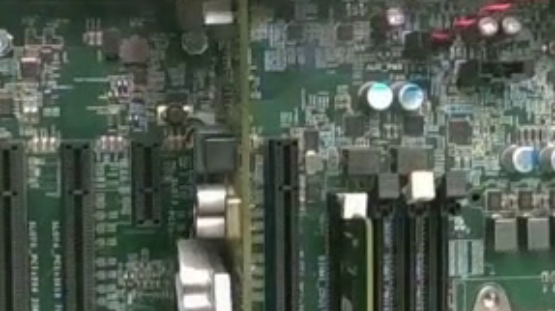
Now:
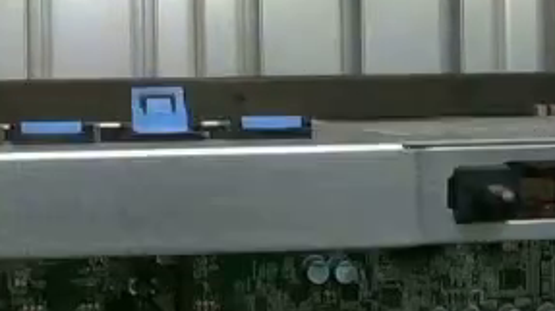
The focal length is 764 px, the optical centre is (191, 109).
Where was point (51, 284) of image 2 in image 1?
[66, 111]
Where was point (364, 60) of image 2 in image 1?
out of view
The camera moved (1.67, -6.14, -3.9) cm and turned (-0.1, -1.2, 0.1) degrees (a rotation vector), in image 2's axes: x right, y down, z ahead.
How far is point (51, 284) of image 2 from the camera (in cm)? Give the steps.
Same point in image 1: (66, 111)
Lens distortion: small
Without the rotation = (66, 111) rotated by (0.1, 1.2, -0.1) degrees = (82, 110)
Shift in y = 110 - 284 = -174 px
Pixels from centre = 110 - 109 = 1 px
Depth = (focal length * move down - pixels from centre * move ahead) / shift = (764 * (-6.14) - 1 * (-3.9)) / (-174) = (-4690.96 - (-3.9)) / (-174) = -4687.06 / (-174) = 26.9 cm
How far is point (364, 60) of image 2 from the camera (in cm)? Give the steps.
Same point in image 1: out of view, so can't triangulate
Depth by eye: about 29.3 cm
